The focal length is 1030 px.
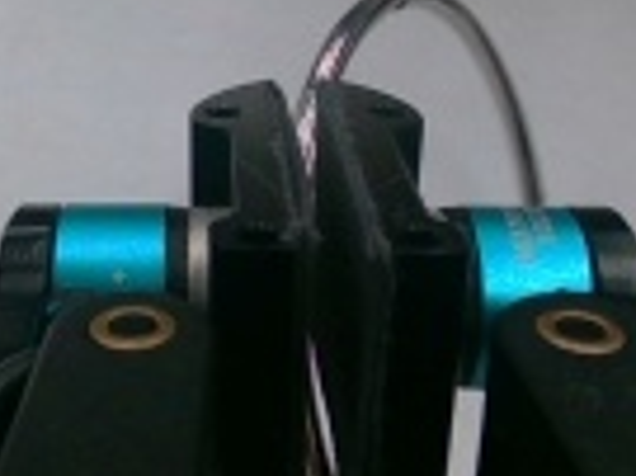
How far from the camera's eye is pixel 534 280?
0.294 feet

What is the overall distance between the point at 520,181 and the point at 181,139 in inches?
2.66

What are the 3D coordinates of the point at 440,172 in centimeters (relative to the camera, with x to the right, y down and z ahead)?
(2.4, -1.3, 20.5)

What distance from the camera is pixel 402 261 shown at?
0.273ft

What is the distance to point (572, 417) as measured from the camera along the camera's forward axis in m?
0.069

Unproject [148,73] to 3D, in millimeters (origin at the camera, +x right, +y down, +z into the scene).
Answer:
(-35, -34, 207)

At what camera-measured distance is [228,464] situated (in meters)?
0.089

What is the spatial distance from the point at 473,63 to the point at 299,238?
5.76 inches

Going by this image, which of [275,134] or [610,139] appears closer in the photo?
[275,134]

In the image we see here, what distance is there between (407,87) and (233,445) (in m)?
0.140

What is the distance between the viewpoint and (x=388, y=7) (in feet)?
0.735

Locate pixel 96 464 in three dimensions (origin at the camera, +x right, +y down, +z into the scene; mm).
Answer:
(-13, 13, 61)

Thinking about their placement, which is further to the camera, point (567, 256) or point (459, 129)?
point (459, 129)

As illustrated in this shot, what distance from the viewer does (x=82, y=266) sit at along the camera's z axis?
0.089 metres

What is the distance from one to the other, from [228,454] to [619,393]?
0.034 metres

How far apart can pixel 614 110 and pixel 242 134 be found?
0.440 ft

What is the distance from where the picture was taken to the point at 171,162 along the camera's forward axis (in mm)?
196

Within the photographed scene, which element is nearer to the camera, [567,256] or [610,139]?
[567,256]

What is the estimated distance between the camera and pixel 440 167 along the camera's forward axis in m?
0.206

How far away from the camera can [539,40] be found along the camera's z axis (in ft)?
0.756

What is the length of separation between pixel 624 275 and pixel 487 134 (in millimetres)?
125
